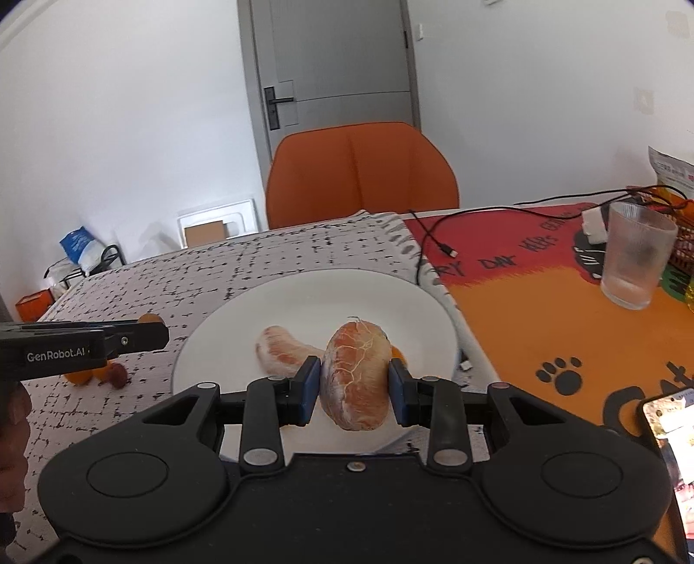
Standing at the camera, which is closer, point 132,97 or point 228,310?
point 228,310

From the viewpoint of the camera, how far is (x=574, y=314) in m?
0.27

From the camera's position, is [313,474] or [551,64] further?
[551,64]

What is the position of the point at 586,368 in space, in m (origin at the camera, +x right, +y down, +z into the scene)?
(0.189, 0.068, 0.211)

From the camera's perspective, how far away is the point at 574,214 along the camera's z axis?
1.648ft

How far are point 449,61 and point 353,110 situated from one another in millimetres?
598

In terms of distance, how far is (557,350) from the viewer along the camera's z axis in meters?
0.24

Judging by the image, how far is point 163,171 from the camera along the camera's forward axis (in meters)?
1.49

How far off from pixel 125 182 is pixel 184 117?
530 mm

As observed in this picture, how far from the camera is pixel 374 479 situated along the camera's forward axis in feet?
0.17

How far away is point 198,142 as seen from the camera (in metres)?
1.46

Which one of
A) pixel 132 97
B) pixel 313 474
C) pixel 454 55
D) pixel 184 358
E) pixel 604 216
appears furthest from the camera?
pixel 132 97

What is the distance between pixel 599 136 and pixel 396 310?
67.4 cm

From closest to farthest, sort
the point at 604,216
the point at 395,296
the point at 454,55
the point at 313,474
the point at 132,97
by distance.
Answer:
the point at 313,474, the point at 395,296, the point at 604,216, the point at 454,55, the point at 132,97

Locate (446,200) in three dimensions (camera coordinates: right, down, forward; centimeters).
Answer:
(22.0, -21.1, 76.2)

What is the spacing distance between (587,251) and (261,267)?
45.8cm

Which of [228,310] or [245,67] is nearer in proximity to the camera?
[228,310]

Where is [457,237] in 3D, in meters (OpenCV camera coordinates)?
(0.146, -0.071, 0.452)

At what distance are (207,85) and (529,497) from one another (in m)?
1.86

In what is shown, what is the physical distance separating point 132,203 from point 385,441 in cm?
200.3

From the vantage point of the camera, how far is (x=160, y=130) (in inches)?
54.38

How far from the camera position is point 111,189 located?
1459 mm

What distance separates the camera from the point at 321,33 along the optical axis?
128.1cm
